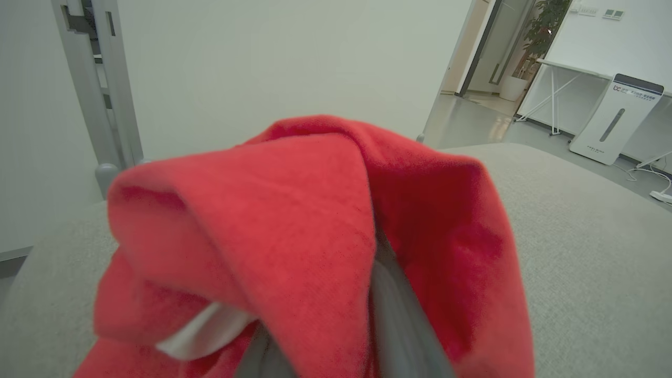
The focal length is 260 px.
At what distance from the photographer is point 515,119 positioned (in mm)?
2930

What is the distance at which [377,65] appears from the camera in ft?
2.440

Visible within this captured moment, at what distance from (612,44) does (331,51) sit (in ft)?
10.260

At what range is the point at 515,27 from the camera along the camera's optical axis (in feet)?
11.014

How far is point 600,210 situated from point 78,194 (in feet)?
3.193

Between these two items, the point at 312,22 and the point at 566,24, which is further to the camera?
the point at 566,24

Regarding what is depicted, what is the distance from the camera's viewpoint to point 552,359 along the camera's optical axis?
7.21 inches

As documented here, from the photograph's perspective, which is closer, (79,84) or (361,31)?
(79,84)

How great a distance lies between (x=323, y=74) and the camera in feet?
2.183

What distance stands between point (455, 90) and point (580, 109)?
1419 mm

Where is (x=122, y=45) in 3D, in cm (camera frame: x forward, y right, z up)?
(42.6, -36.5, 24.6)

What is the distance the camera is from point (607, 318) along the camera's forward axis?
0.226 m

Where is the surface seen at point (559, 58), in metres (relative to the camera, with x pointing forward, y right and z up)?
(2.532, 2.315, 1.340)

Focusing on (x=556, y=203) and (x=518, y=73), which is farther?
(x=518, y=73)

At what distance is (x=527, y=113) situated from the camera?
2.892 metres

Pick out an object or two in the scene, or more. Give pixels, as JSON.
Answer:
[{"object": "garment", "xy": [294, 210]}]

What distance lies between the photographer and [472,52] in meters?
3.259

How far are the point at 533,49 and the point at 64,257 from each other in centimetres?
482.5
